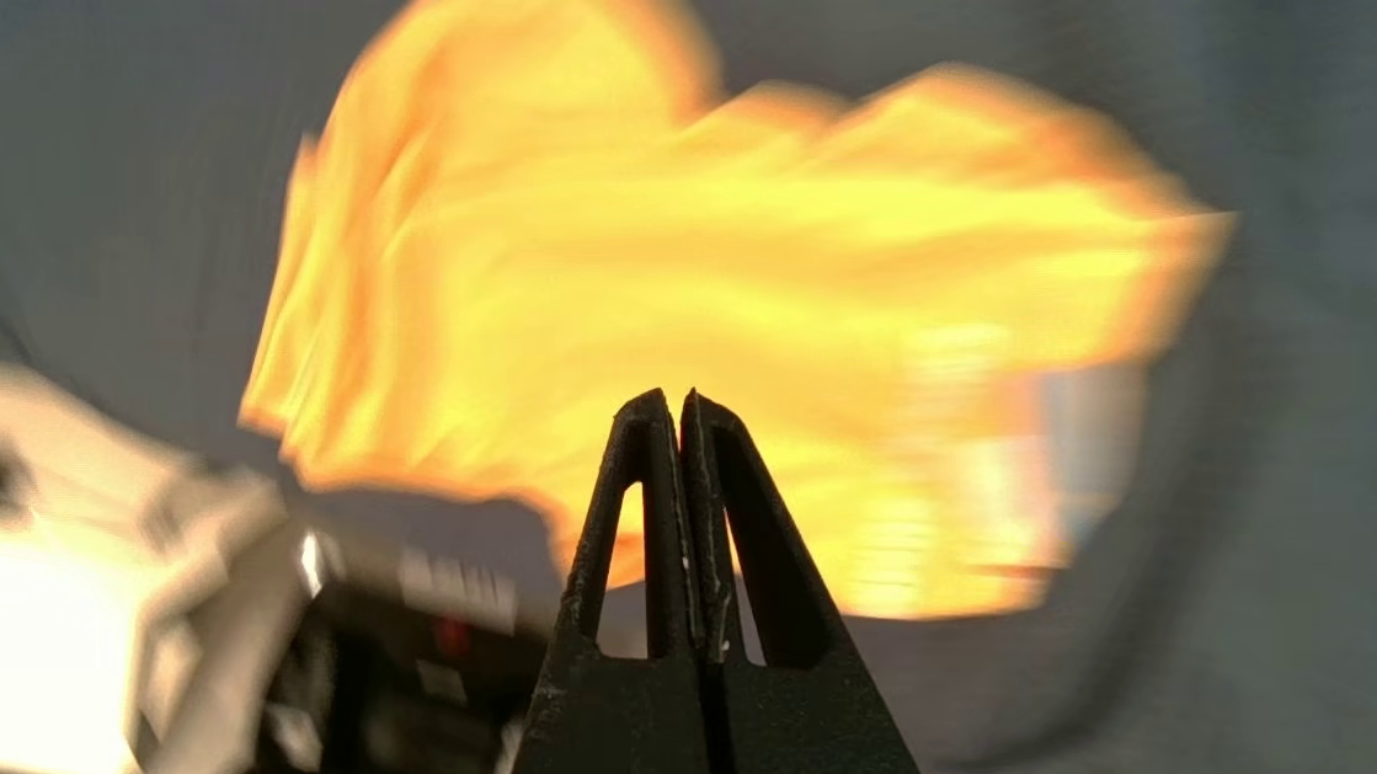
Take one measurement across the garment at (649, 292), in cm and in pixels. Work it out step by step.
Real span ≈ 31.3 cm
Edge pixels: (287, 207), (1139, 408)
Span in pixels = √((1139 − 287)² + (408 − 207)²) = 875 px
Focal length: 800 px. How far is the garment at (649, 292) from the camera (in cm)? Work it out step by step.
Distance = focal length × real span ÷ span in pixels = 800 × 31.3 ÷ 875 = 28.6 cm
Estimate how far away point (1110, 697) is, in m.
0.309
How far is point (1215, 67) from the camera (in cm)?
27.3
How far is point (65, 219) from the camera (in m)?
0.338
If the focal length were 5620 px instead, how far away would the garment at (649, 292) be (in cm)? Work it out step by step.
Distance = focal length × real span ÷ span in pixels = 5620 × 31.3 ÷ 875 = 201.0 cm
